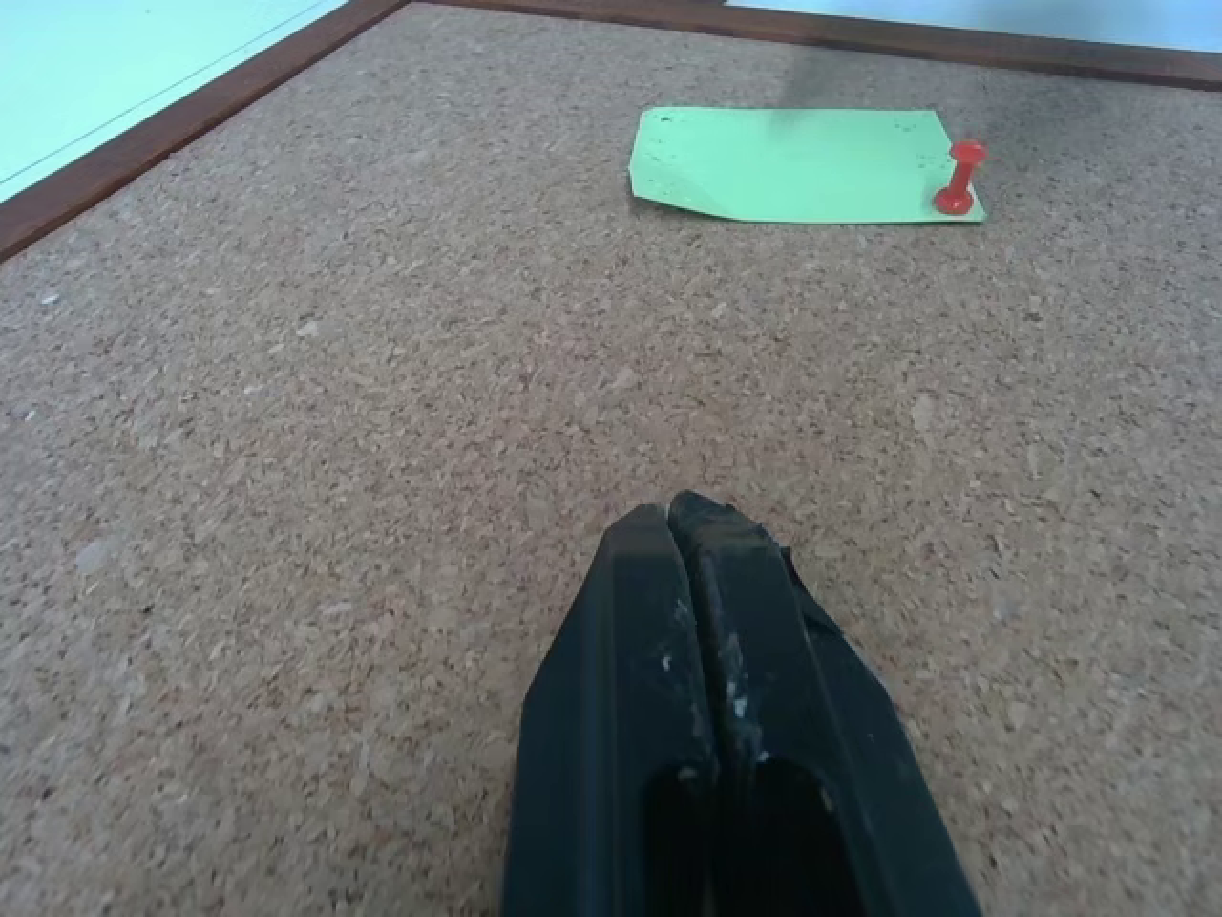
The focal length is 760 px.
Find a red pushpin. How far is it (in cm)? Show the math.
Location: (959, 176)
Edges: (950, 213), (969, 143)
Size in pixels = √((969 - 950)² + (213 - 143)²) = 73 px
Actual size ≈ 1.4 cm
Distance = focal length × actual size / size in pixels = 760 × 1.4 / 73 = 14.6 cm
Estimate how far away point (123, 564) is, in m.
0.109
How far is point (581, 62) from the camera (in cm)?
21.9
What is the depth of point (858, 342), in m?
0.134
